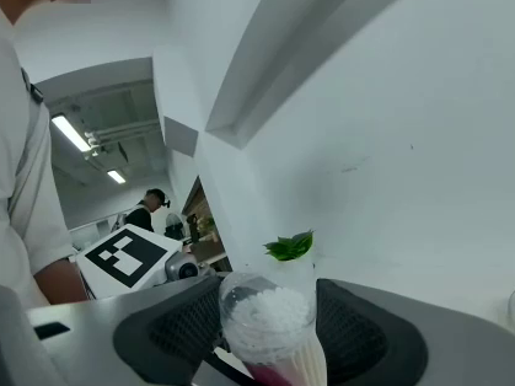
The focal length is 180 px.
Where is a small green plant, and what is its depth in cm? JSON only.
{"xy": [286, 248], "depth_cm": 56.7}
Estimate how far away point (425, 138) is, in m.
0.300
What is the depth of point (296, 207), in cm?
74.0
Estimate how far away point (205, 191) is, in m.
1.254
